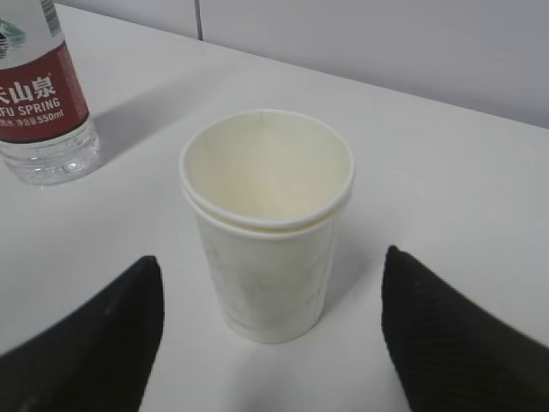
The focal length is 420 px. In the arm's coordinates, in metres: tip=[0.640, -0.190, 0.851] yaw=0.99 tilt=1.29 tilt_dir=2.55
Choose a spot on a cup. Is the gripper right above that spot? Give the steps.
Cup: pixel (268, 175)
Spot straight below the gripper: (266, 403)
Error right in the image ≈ 0.001 m
Error up in the image ≈ 0.095 m
Image right, in the arm's axes = (cos(yaw), sin(yaw)) = (cos(0.99), sin(0.99)) = (0.549, 0.836)
Image up, in the arm's axes = (-sin(yaw), cos(yaw)) = (-0.836, 0.549)
Move = error right * image right + error up * image up = 0.001 * (0.549, 0.836) + 0.095 * (-0.836, 0.549) = (-0.079, 0.053) m
New position = tip + move = (0.640, -0.190) + (-0.079, 0.053) = (0.561, -0.137) m
Length of the move = sqrt((-0.079)^2 + 0.053^2) = 0.095 m
Lined up (within 0.02 m)? 0.095 >= 0.02, so no
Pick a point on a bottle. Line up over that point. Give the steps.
Bottle: pixel (48, 136)
Spot straight below the gripper: (266, 403)
Error right in the image ≈ -0.139 m
Error up in the image ≈ 0.159 m
Image right, in the arm's axes = (cos(yaw), sin(yaw)) = (cos(0.99), sin(0.99)) = (0.549, 0.836)
Image up, in the arm's axes = (-sin(yaw), cos(yaw)) = (-0.836, 0.549)
Move = error right * image right + error up * image up = -0.139 * (0.549, 0.836) + 0.159 * (-0.836, 0.549) = (-0.209, -0.029) m
New position = tip + move = (0.640, -0.190) + (-0.209, -0.029) = (0.431, -0.219) m
Length of the move = sqrt((-0.209)^2 + (-0.029)^2) = 0.211 m
Lined up before the move (within 0.02 m)? 0.211 >= 0.02, so no
